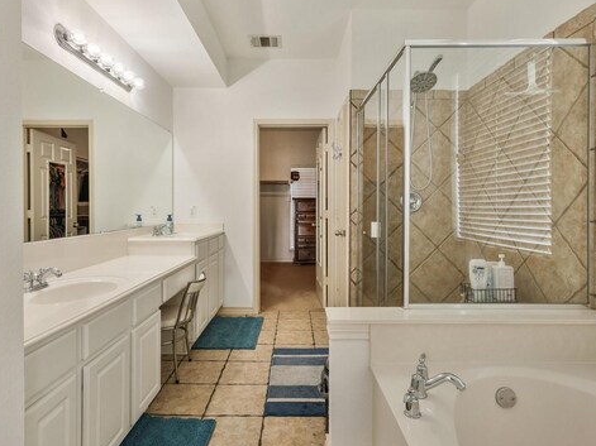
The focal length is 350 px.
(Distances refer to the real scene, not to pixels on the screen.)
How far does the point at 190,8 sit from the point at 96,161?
1196mm

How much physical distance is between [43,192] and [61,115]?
18.3 inches

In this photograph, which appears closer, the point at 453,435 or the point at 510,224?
the point at 453,435

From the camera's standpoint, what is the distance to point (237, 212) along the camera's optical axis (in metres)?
3.73

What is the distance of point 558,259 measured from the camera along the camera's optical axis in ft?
5.80

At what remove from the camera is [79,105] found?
2.06 meters

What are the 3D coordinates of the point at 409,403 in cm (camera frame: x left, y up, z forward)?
(-37, -60, 118)

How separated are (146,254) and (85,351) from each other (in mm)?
1528

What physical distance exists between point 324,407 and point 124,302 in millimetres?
1282

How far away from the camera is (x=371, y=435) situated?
155 cm

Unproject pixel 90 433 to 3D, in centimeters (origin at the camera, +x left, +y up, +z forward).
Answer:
(81, -82, 137)

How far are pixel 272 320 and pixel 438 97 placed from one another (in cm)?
252

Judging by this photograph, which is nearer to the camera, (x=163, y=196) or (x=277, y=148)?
(x=163, y=196)

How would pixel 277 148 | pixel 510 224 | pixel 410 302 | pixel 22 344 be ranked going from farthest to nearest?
pixel 277 148, pixel 510 224, pixel 410 302, pixel 22 344

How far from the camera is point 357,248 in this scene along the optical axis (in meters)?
2.80

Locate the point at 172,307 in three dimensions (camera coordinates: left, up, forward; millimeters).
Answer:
(887, -594, 2468)

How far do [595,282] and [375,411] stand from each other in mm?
1145

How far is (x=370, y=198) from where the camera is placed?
2.68m

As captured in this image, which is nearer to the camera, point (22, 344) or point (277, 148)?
point (22, 344)

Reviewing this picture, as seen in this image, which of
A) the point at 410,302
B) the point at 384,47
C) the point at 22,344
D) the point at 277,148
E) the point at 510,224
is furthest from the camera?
the point at 277,148

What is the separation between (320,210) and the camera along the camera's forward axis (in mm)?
4473

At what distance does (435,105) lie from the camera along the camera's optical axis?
2.16m

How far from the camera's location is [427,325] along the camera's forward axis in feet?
5.00
